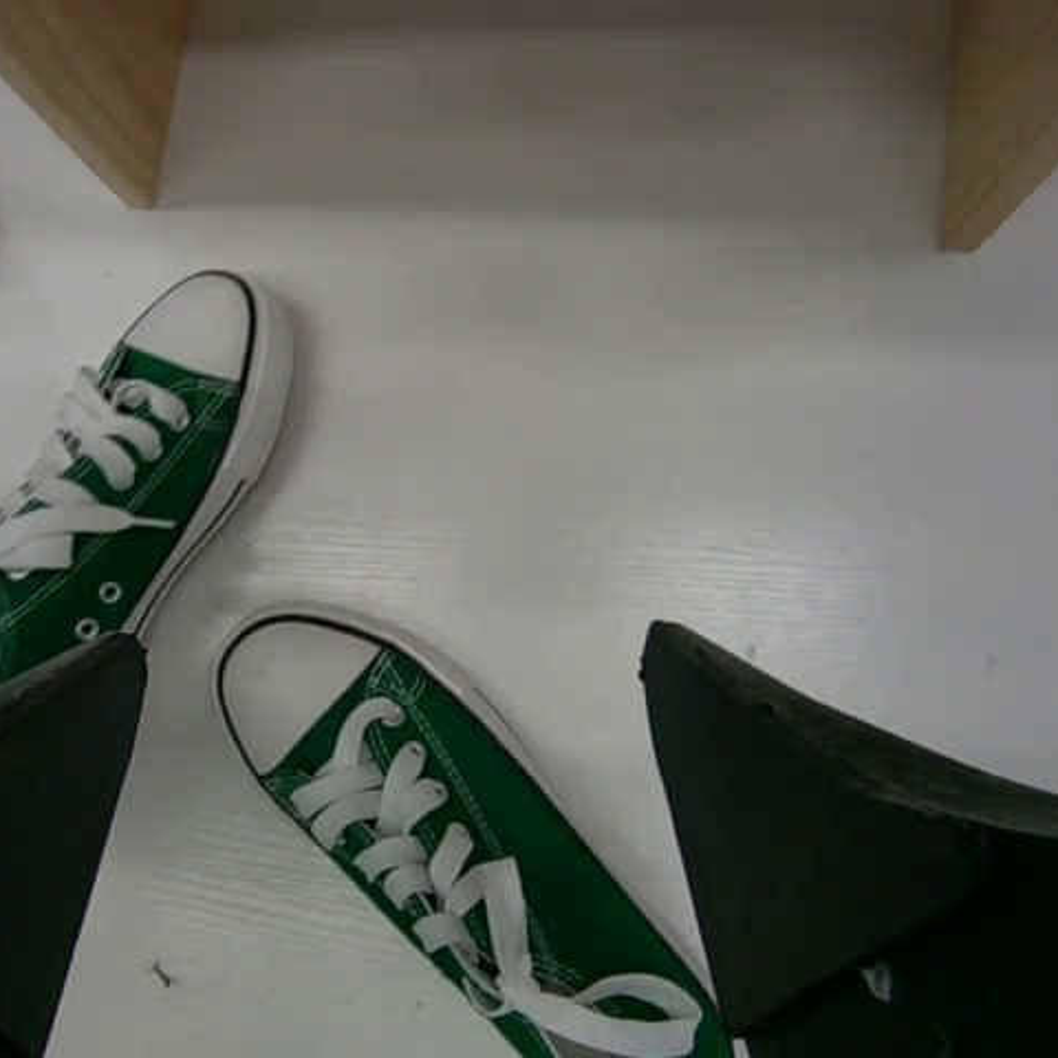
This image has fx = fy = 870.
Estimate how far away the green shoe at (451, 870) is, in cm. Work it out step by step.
Physical span: about 7.5 cm
Edge pixels: (397, 924), (541, 784)
Span in the image = sqrt((541 - 397)^2 + (924 - 784)^2) = 201 px
Distance from the camera = focal length * physical span / span in the image = 870 * 7.5 / 201 = 32.5 cm
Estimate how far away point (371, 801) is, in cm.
32.5
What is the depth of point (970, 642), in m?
0.347
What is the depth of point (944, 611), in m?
0.350
